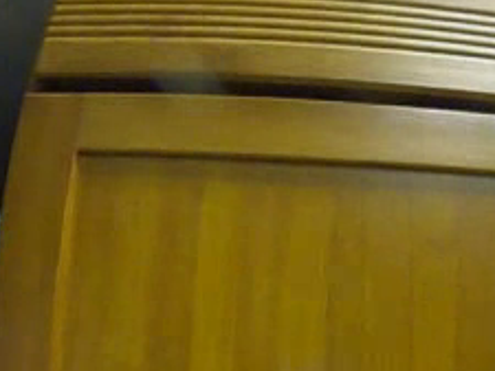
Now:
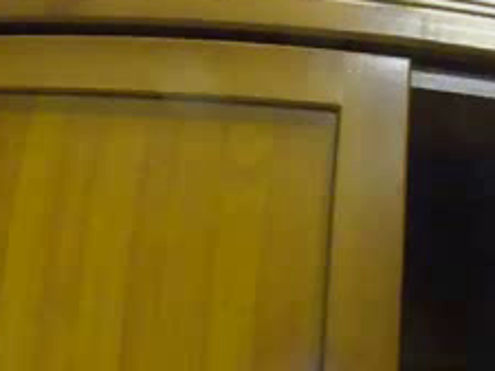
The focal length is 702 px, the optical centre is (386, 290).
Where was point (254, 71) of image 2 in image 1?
[435, 137]
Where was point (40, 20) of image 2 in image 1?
[199, 78]
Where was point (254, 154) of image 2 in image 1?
[443, 223]
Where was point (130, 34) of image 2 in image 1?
[297, 94]
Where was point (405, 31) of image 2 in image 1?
out of view
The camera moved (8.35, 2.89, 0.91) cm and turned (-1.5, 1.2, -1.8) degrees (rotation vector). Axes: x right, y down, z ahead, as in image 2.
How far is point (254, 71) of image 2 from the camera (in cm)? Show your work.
Match in image 1: (435, 137)
Lens distortion: too large to triangulate
Estimated depth ~ 32.2 cm
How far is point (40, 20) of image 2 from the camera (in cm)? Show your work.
Match in image 1: (199, 78)
Lens distortion: too large to triangulate
Estimated depth ~ 30.7 cm
